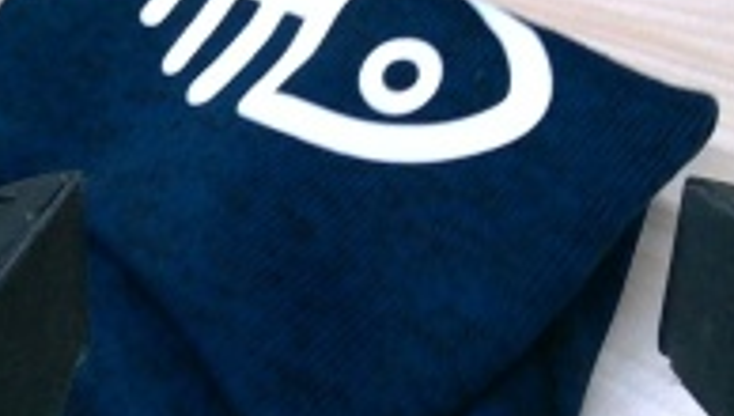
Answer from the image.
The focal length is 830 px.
[request] Next: point [262, 391] or point [353, 24], which is closer to the camera?
[reply] Point [262, 391], I think.
[request] Estimate how far from the lens point [694, 217] is.
[reply] 9.6 centimeters from the camera.
[request] how far away is point [694, 217] from point [262, 391]
[reply] Approximately 9.6 centimeters.
[request] What distance is there between point [410, 187] and point [353, 24]?
[reply] 4.9 centimeters or so.
[request] Does the gap between the lens and point [368, 32] exceed 10 centimeters?
[reply] Yes.
[request] Quick one: point [73, 92] nearer the lens than point [410, 187]?
[reply] No.
